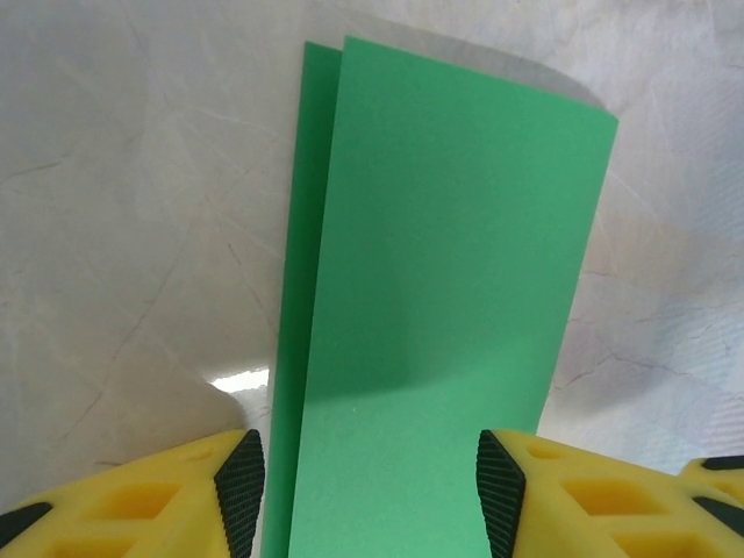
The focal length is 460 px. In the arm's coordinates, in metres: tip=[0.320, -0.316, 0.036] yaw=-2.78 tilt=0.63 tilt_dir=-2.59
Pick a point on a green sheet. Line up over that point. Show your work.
Green sheet: at (466, 174)
Spot straight below the gripper: (331, 417)
Gap right in the image: about 0.037 m
Gap up in the image: about 0.051 m
Image right, in the arm's axes = (cos(yaw), sin(yaw)) = (cos(-2.78), sin(-2.78)) = (-0.935, -0.354)
Image up, in the arm's axes = (-sin(yaw), cos(yaw)) = (0.354, -0.935)
Move = gap right * image right + gap up * image up = 0.037 * (-0.935, -0.354) + 0.051 * (0.354, -0.935) = (-0.017, -0.061) m
Target = tip + move = (0.320, -0.316) + (-0.017, -0.061) = (0.303, -0.377) m
Length of the move = sqrt((-0.017)^2 + (-0.061)^2) = 0.063 m
Lined up to begin with (within 0.02 m)? 0.063 >= 0.02, so no
